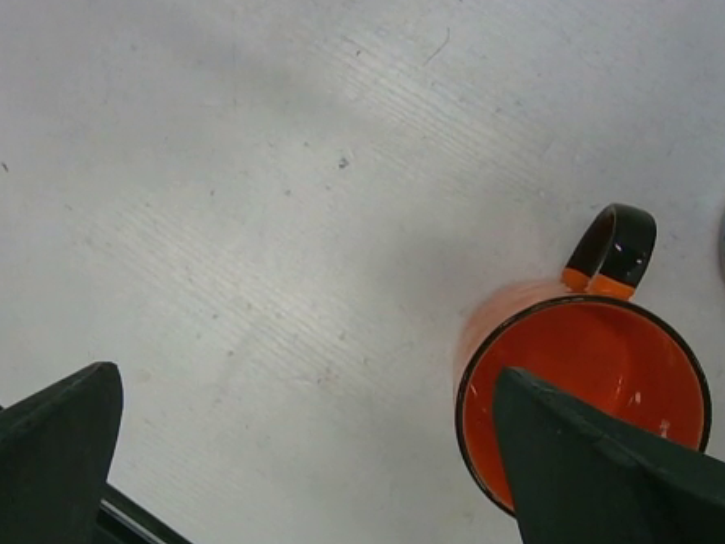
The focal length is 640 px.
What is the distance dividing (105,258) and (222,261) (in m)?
0.066

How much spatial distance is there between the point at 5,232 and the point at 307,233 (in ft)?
0.554

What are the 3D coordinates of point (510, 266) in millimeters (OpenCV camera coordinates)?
(70, -2, 310)

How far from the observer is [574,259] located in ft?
0.934

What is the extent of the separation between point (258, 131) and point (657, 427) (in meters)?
0.222

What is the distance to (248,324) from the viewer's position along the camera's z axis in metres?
0.329

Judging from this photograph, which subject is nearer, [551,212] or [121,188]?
[551,212]

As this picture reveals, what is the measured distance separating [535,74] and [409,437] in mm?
184

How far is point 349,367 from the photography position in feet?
1.066

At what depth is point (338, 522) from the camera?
33.4cm

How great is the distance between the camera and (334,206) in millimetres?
317

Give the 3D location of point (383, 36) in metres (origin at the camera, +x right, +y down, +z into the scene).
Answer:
(0.010, -0.110, 0.307)

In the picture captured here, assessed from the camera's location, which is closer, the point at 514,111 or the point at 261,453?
the point at 514,111

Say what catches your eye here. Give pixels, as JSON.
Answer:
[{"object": "orange mug", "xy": [584, 390]}]

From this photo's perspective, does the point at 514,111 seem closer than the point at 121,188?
Yes

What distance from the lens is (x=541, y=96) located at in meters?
0.302

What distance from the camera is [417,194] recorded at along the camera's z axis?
0.312 meters

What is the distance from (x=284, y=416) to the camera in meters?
0.332
